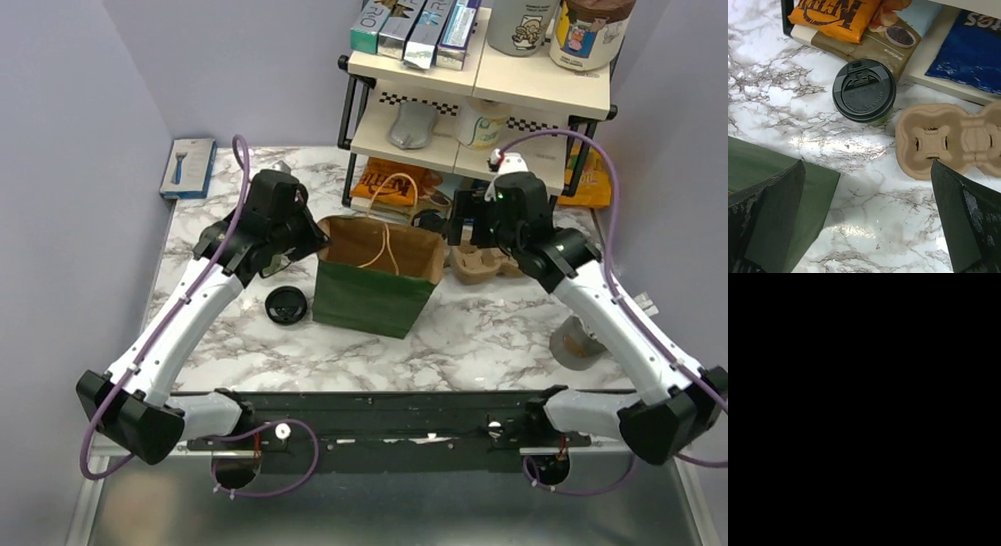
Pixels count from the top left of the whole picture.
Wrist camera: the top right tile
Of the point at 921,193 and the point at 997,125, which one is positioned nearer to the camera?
the point at 997,125

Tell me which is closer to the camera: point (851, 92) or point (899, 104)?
point (851, 92)

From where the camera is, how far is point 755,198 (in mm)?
91

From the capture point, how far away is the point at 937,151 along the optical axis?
34.0 cm

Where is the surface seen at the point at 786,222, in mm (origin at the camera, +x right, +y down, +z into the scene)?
(-41, 46, 121)

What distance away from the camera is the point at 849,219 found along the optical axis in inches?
15.67

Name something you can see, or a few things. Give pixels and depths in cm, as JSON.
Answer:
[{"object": "cup", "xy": [864, 92], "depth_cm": 30.1}]

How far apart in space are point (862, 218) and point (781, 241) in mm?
296

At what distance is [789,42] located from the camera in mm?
477

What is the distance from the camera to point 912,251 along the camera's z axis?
367 mm

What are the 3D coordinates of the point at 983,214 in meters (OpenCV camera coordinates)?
(0.041, 0.027, 0.075)

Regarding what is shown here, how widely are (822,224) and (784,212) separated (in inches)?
11.83

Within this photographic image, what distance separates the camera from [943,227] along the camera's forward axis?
0.401 feet

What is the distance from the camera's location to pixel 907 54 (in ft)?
1.15

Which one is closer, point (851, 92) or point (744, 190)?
point (744, 190)

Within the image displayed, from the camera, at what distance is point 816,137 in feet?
1.42

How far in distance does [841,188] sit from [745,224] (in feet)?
1.09

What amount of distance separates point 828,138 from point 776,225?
1.061 ft
